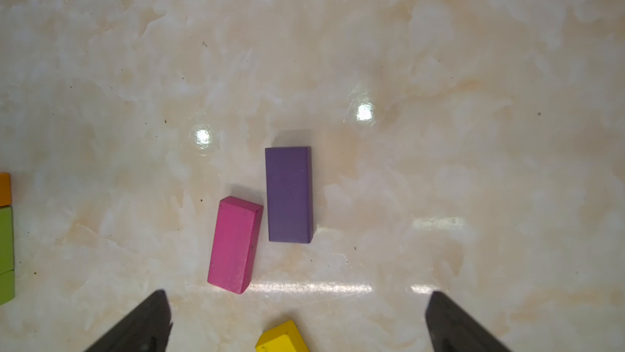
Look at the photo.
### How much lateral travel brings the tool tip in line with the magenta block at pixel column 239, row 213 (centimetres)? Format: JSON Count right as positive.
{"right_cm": -4.6}

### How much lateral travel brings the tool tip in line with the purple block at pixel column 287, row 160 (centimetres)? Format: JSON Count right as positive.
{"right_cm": -1.1}

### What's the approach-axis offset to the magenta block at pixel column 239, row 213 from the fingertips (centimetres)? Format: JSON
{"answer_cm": 8.6}

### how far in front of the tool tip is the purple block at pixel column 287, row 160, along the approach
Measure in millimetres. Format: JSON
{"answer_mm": 93}

